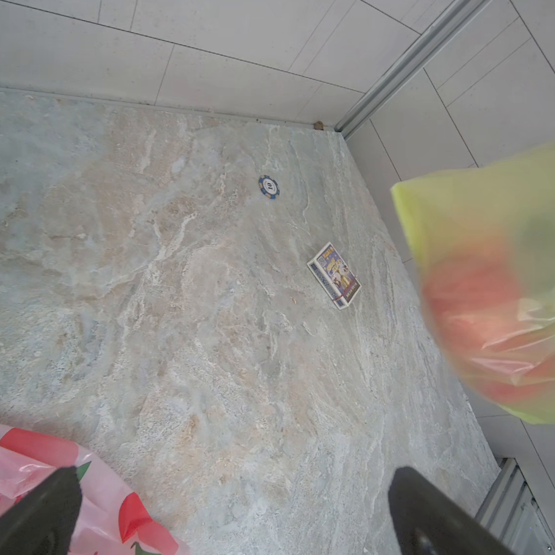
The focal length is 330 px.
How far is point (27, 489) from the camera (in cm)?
22.2
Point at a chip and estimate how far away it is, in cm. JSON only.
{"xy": [268, 187], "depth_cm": 50.8}
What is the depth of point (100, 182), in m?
0.36
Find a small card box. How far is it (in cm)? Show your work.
Position in the image: (334, 273)
Edge pixels: (317, 252), (352, 301)
Span in the image = sqrt((352 - 317)**2 + (301 - 252)**2) = 60 px
Real span ~ 9.2 cm
Distance from the camera = focal length * real span / span in the image = 330 * 9.2 / 60 = 50.6 cm
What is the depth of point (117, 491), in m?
0.24
